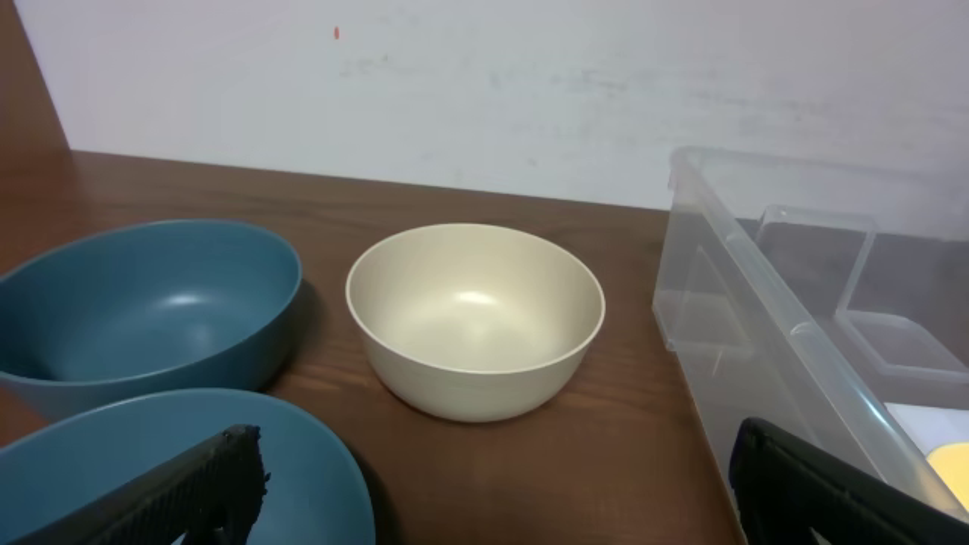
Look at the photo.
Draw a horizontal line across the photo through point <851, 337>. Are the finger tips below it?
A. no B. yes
B.
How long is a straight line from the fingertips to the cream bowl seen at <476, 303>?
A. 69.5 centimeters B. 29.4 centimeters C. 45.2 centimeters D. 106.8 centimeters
B.
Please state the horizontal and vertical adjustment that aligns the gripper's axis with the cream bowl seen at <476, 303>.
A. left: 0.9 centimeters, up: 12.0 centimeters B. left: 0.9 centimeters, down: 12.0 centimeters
B.
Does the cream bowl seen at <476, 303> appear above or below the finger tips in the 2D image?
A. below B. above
B.
